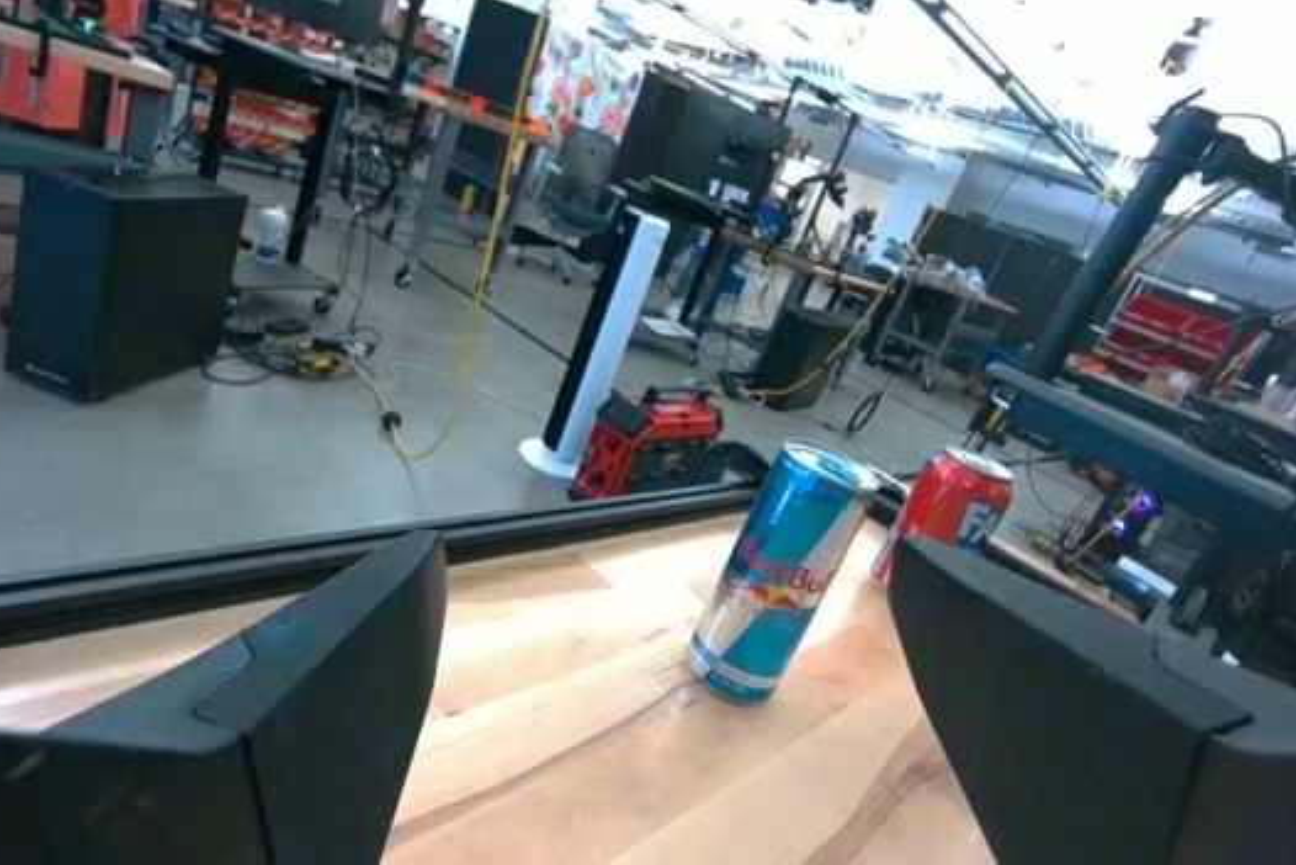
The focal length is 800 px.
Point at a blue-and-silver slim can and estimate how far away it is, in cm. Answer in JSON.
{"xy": [819, 491], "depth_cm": 37.9}
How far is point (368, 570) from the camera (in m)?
0.090
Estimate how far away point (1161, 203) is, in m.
1.026
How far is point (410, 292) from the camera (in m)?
4.100
